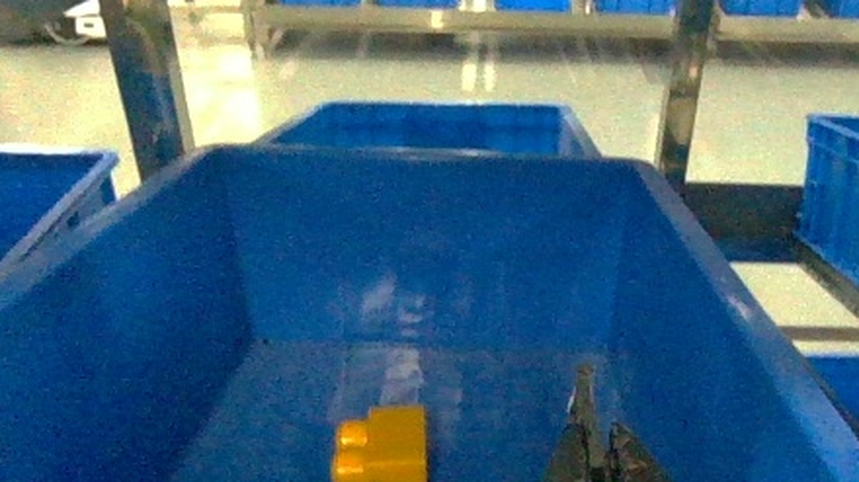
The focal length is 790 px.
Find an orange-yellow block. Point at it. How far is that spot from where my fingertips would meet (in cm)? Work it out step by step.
Where the fingertips would meet: pixel (592, 456), depth ≈ 10.0 cm
Orange-yellow block: pixel (381, 451), depth ≈ 48.6 cm
Ahead = object depth - fingertip depth = 48.6 - 10.0 = 38.6 cm
Right of the fingertips ≈ -9.7 cm
Down from the fingertips ≈ 8.4 cm
Straight-line distance = √(ahead² + right² + down²) = √(38.6² + (-9.7)² + 8.4²) = 40.7 cm
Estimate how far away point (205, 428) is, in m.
0.555
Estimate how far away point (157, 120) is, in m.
0.987
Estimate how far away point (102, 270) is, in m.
0.430
